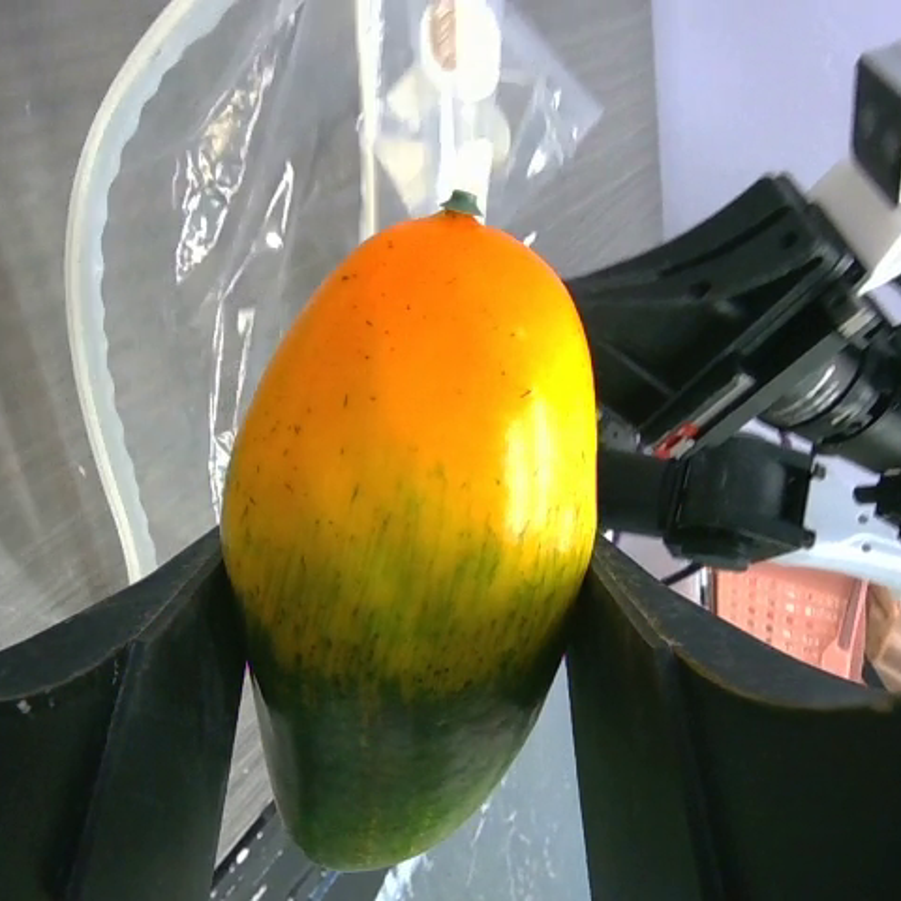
**Question:** What length does the fruit have? Use m.
**Answer:** about 0.106 m

**Question:** How wide does the hand have to open to take the fruit? Use m.
**Answer:** about 0.055 m

**Question:** how far away is the fruit from the camera in this shot
Use m.
**Answer:** about 0.094 m

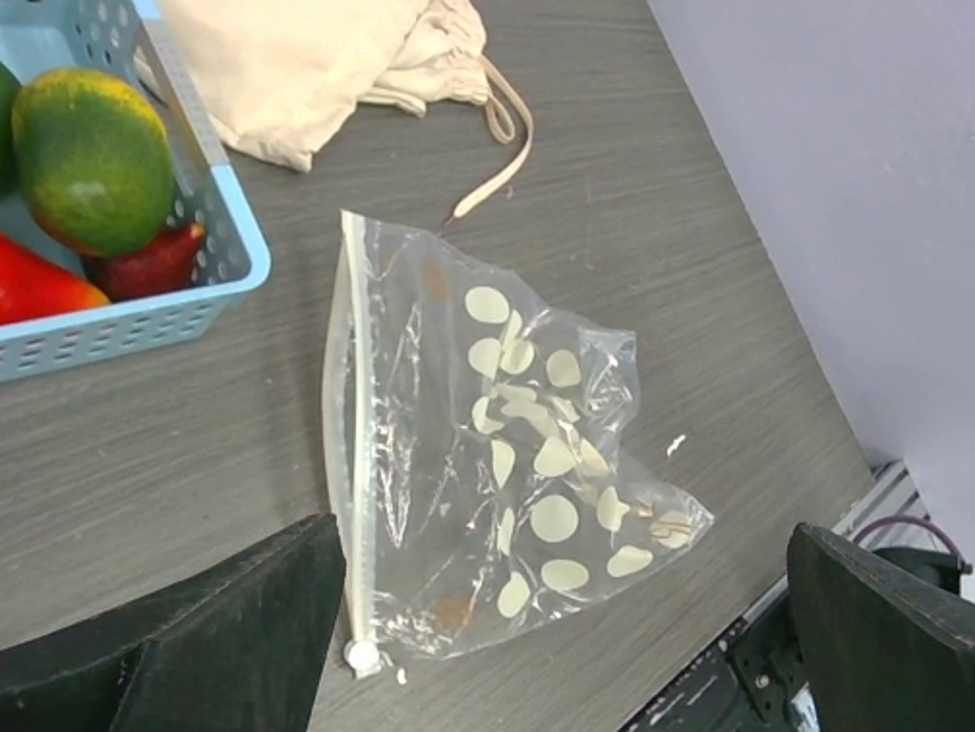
**Question:** how far away is the fruit at pixel (x=91, y=136) from the camera in this shot
Use m.
**Answer:** about 0.312 m

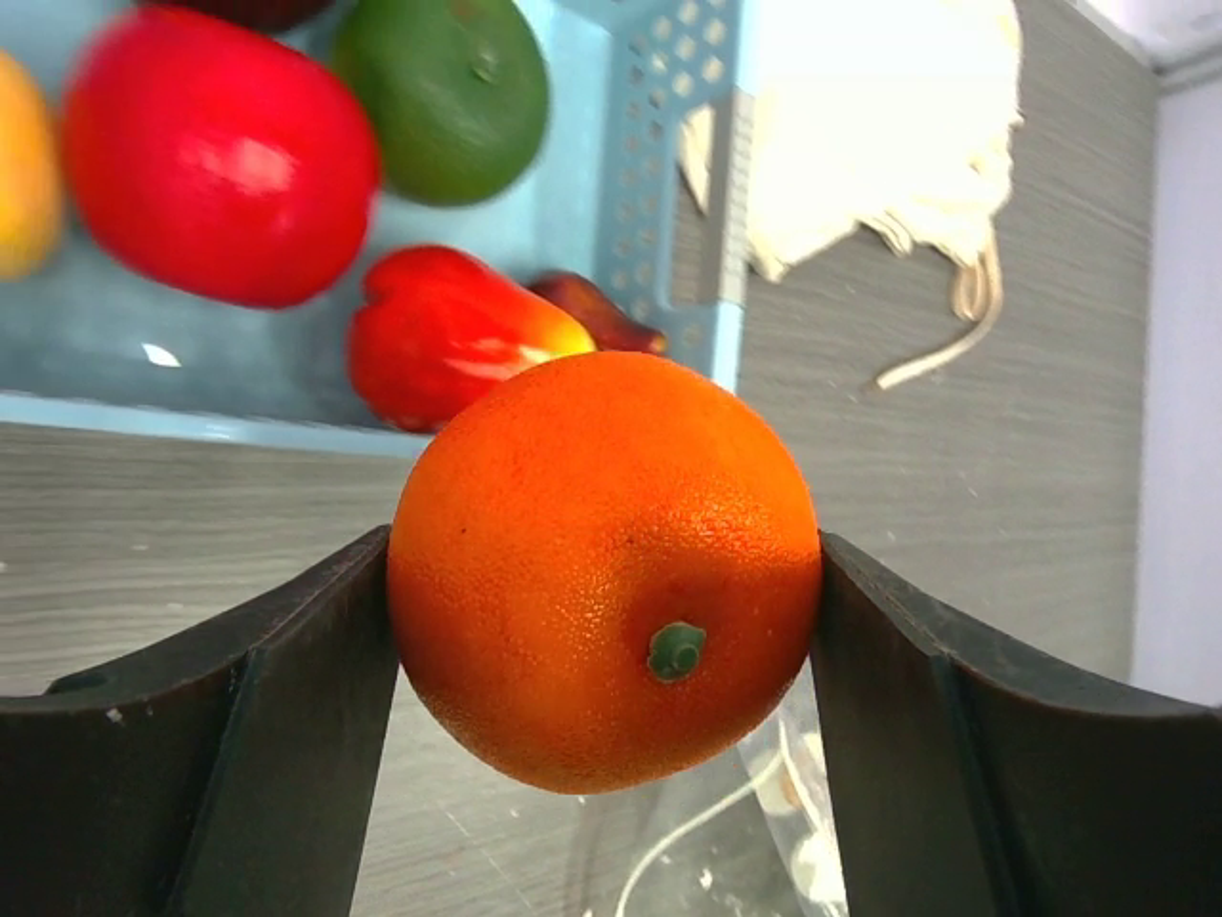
**Question:** how far away is the fruit at pixel (x=604, y=574) from the camera in this shot
Use m.
**Answer:** about 0.106 m

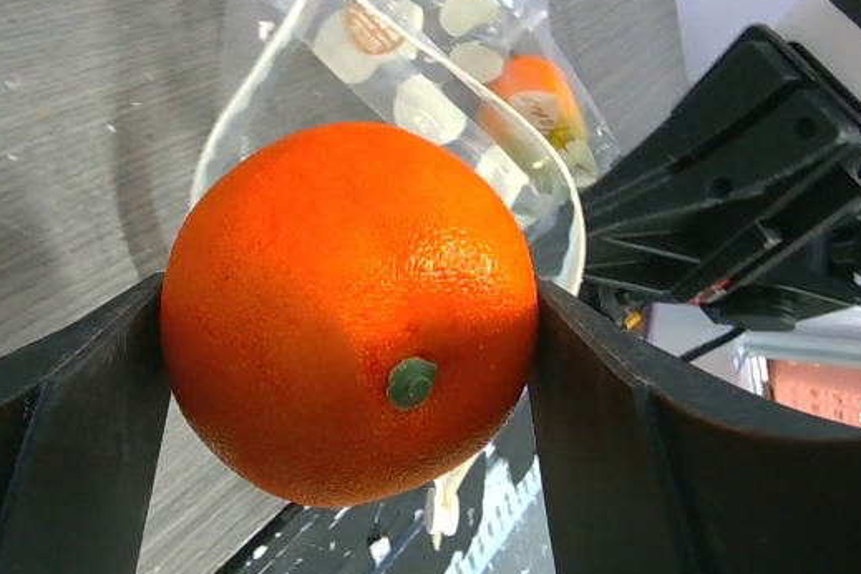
**Question:** how far away is the fruit at pixel (x=349, y=312) from the camera in this shot
Use m.
**Answer:** about 0.106 m

